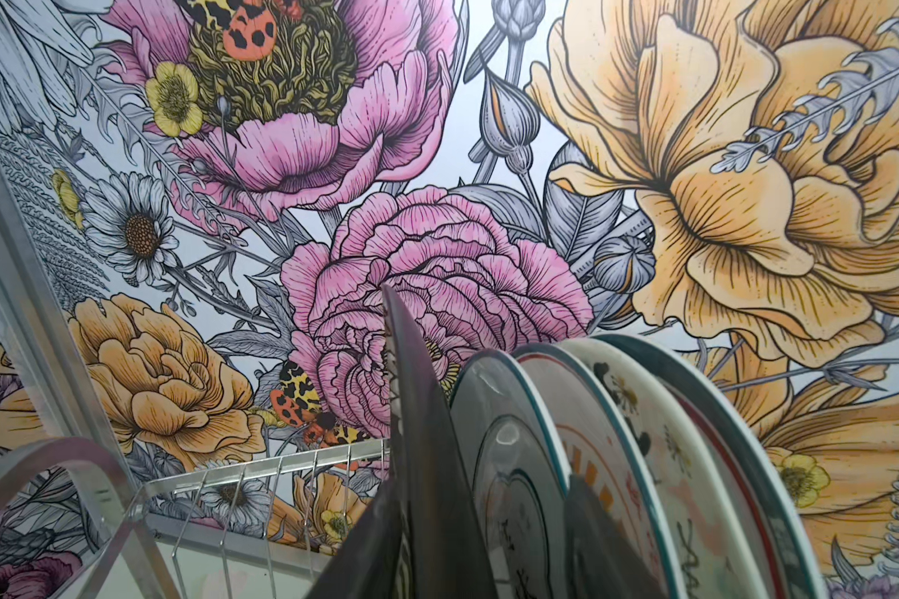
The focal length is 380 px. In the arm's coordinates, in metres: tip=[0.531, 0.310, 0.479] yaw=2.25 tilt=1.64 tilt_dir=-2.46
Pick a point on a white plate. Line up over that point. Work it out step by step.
White plate: at (720, 571)
Going straight down, the gripper lands at: (478, 498)
Offset right in the picture ≈ 0.078 m
Offset up in the picture ≈ 0.010 m (measured in the arm's xy plane; from this camera angle, the point appears below the landing spot)
Picture right, in the arm's axes = (cos(yaw), sin(yaw)) = (cos(2.25), sin(2.25)) = (-0.628, 0.778)
Picture up, in the arm's axes = (-sin(yaw), cos(yaw)) = (-0.778, -0.628)
Move = offset right · picture right + offset up · picture up = 0.078 · (-0.628, 0.778) + 0.010 · (-0.778, -0.628) = (-0.057, 0.054) m
New position = tip + move = (0.531, 0.310) + (-0.057, 0.054) = (0.474, 0.364) m
Distance to move = √((-0.057)² + 0.054²) = 0.079 m
Lined up already (within 0.02 m)? 0.079 ≥ 0.02, so no
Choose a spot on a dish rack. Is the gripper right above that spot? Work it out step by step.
Dish rack: at (136, 554)
Going straight down, the gripper lands at: (478, 498)
Offset right in the picture ≈ -0.216 m
Offset up in the picture ≈ 0.099 m (measured in the arm's xy plane; from this camera angle, the point appears below the landing spot)
Picture right, in the arm's axes = (cos(yaw), sin(yaw)) = (cos(2.25), sin(2.25)) = (-0.628, 0.778)
Picture up, in the arm's axes = (-sin(yaw), cos(yaw)) = (-0.778, -0.628)
Move = offset right · picture right + offset up · picture up = -0.216 · (-0.628, 0.778) + 0.099 · (-0.778, -0.628) = (0.059, -0.230) m
New position = tip + move = (0.531, 0.310) + (0.059, -0.230) = (0.590, 0.080) m
Distance to move = √(0.059² + (-0.230)²) = 0.237 m
Lined up (within 0.02 m)? 0.237 ≥ 0.02, so no
